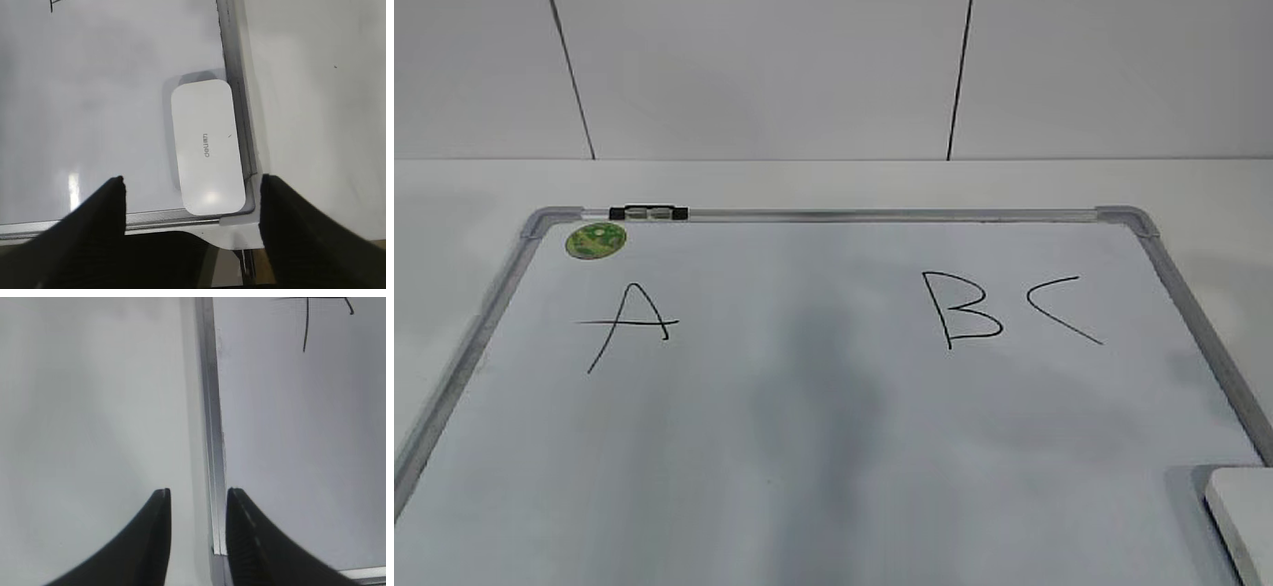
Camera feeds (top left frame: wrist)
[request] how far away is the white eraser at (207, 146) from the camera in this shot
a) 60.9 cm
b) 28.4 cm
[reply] b
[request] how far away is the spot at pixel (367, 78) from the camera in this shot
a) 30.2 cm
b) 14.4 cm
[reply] a
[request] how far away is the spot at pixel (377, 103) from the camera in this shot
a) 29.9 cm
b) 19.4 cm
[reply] a
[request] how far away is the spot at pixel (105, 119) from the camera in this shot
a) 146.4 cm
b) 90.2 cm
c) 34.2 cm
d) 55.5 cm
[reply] c
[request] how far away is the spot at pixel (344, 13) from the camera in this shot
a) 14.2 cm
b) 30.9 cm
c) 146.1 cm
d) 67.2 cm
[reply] b
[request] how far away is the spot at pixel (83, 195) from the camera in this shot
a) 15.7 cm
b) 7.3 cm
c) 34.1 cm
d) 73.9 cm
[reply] c
